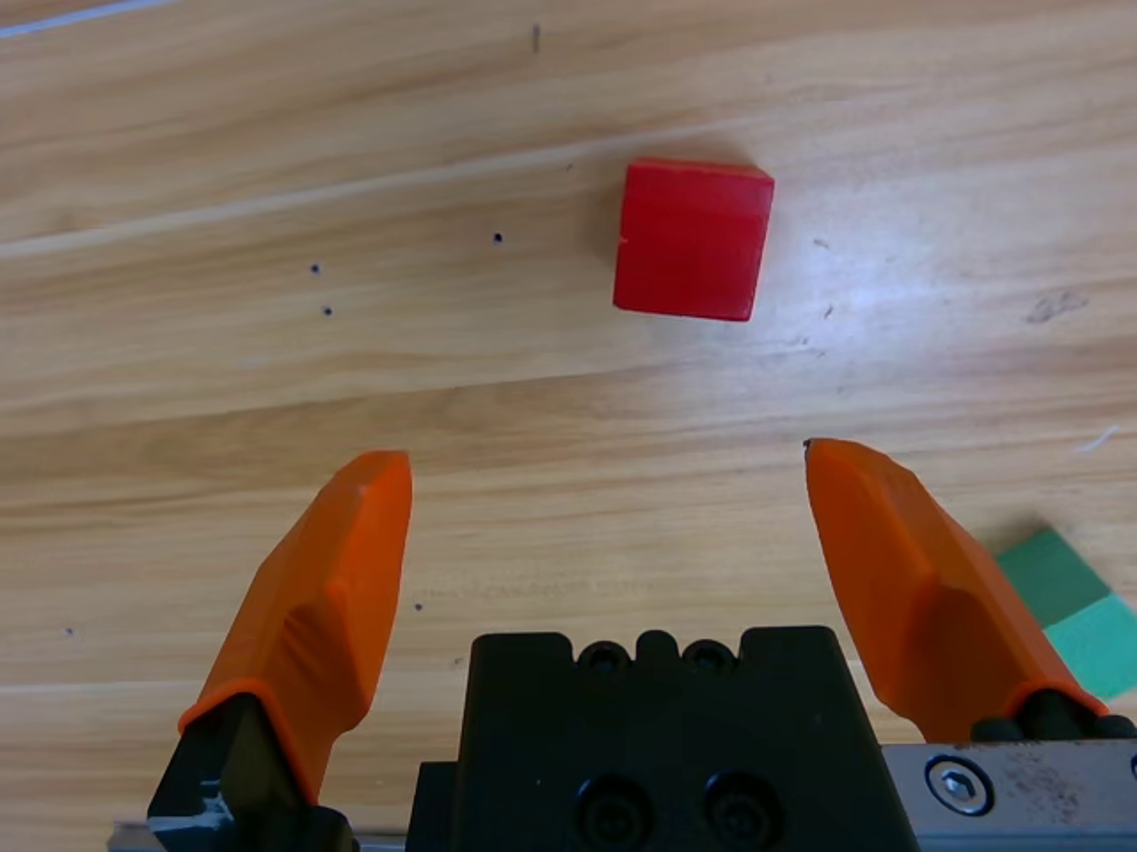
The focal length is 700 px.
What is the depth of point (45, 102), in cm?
24.2
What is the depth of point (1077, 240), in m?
0.216
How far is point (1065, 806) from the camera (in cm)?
6.7
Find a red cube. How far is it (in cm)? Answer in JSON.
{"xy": [695, 240], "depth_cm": 19.2}
